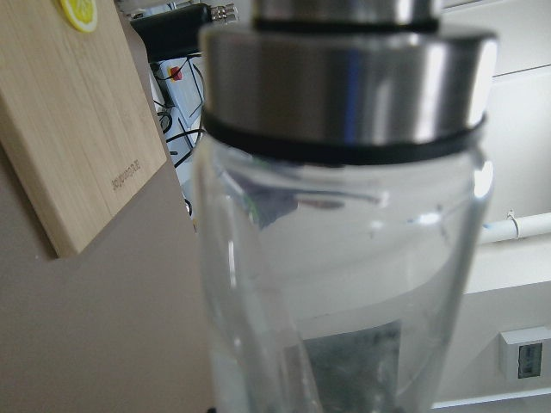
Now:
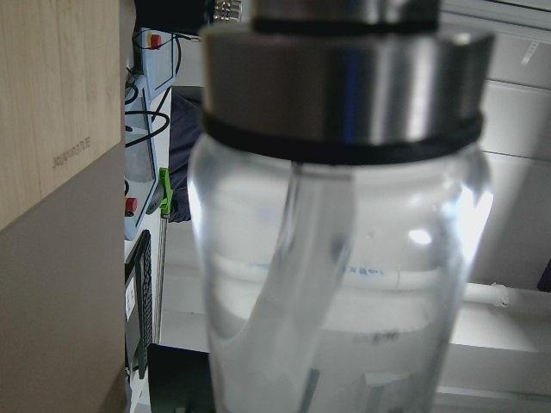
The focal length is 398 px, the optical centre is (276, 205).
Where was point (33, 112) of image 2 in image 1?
[82, 145]
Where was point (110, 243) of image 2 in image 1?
[188, 255]
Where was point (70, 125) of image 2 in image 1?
[117, 151]
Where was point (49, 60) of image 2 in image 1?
[82, 99]
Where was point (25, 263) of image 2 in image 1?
[117, 278]
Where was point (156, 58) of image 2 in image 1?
[181, 88]
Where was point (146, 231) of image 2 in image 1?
hidden
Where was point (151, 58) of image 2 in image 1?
[176, 88]
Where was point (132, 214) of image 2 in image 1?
hidden
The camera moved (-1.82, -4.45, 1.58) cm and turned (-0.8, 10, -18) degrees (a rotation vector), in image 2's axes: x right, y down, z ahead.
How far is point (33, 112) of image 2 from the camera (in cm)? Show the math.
Same point in image 1: (82, 145)
Lens distortion: small
Corrected for the turn = (82, 145) rotated by (0.8, -10, 18) degrees = (21, 58)
Disparity in y = 58 - 112 = -54 px
Pixels from centre = 58 - 205 = -147 px
Depth = (focal length × move down - pixels from centre × move ahead) / disparity = (398 × (-4.45) - (-147) × 1.58) / (-54) = (-1771.1 - (-232.26)) / (-54) = -1538.84 / (-54) = 28.5 cm
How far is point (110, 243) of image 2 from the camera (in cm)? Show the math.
Same point in image 1: (188, 255)
Lens distortion: small
Corrected for the turn = (188, 255) rotated by (0.8, -10, 18) degrees = (101, 210)
Disparity in y = 210 - 243 = -33 px
Pixels from centre = 210 - 205 = 5 px
Depth = (focal length × move down - pixels from centre × move ahead) / disparity = (398 × (-4.45) - 5 × 1.58) / (-33) = (-1771.1 - 7.9) / (-33) = -1779 / (-33) = 53.9 cm
